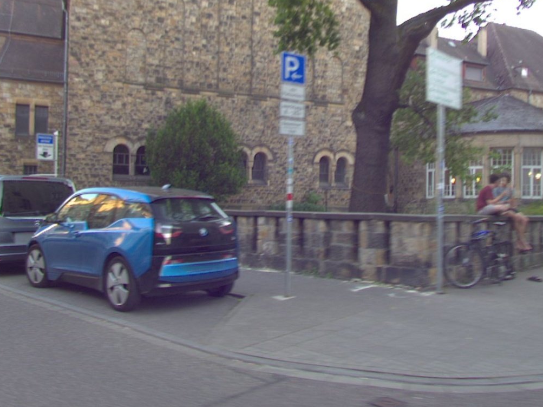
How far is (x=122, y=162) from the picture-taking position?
28.8 meters

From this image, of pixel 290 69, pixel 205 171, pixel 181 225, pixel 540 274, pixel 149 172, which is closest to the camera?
pixel 181 225

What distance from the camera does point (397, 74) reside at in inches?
480

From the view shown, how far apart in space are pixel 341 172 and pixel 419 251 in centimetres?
2262

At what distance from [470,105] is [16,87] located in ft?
68.8

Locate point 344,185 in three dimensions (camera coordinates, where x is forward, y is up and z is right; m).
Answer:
(29.44, 0.95, 3.99)

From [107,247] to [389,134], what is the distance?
29.6 ft

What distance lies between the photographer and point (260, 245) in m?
10.4

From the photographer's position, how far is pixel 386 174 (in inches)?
554

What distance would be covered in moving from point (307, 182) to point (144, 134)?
8.67m

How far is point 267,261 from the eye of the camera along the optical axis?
1030cm

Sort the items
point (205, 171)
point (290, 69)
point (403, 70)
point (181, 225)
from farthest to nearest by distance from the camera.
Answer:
1. point (205, 171)
2. point (403, 70)
3. point (290, 69)
4. point (181, 225)

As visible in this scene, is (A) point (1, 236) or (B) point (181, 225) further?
(A) point (1, 236)

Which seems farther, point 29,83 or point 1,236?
point 29,83

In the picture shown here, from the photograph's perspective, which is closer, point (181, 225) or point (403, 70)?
point (181, 225)

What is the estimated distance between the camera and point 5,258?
9611 millimetres

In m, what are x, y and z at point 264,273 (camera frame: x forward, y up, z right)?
(9.85, -1.22, -0.12)

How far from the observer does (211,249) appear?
7141 millimetres

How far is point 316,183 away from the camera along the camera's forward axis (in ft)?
93.8

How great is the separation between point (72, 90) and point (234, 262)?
64.6 ft

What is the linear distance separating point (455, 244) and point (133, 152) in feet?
62.9

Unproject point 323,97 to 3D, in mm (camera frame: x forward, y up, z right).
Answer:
(28683, 5524, 2787)

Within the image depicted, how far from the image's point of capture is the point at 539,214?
1291cm
